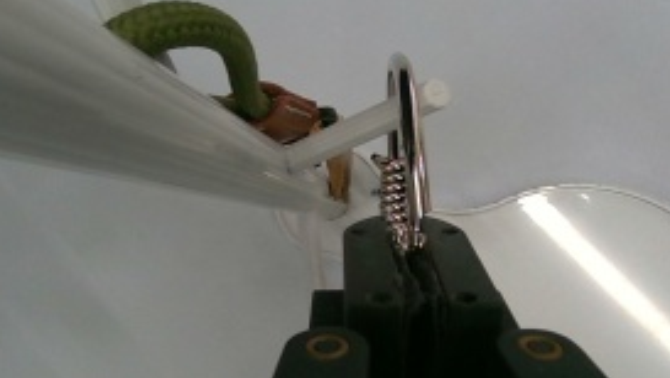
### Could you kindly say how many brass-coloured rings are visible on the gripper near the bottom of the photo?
Two brass-coloured rings

### How far off is the thin white peg at (x=376, y=126) from pixel (x=519, y=116)? Tell me briefly.
Approximately 18.7cm.

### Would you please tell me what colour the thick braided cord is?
Green

### Depth ordering question: the thin white peg at (x=376, y=126) in front of pixel (x=165, y=101) relative to the camera? Answer yes or no.
no

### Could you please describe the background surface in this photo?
It is a plain, smooth, pale grey or white surface.

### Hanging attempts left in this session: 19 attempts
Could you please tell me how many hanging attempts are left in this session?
19 attempts

